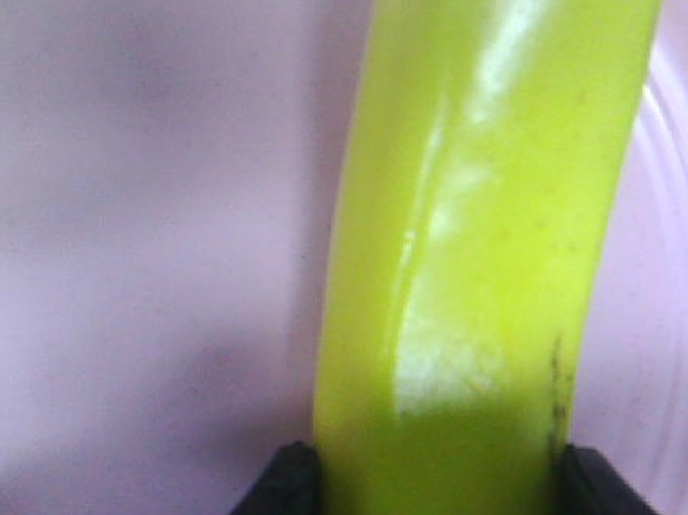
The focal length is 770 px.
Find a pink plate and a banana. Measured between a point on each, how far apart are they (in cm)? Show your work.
Pink plate: at (139, 133), depth: about 12.3 cm
Banana: at (503, 82), depth: about 10.8 cm
Offset across the image: about 5.6 cm
Depth offset = 12.3 - 10.8 = 1.5 cm
Straight-line distance = sqrt(offset across the image^2 + depth offset^2) = sqrt(5.6^2 + 1.5^2) = 5.8 cm
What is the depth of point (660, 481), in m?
0.161
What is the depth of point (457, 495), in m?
0.098
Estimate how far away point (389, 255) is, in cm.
10.9
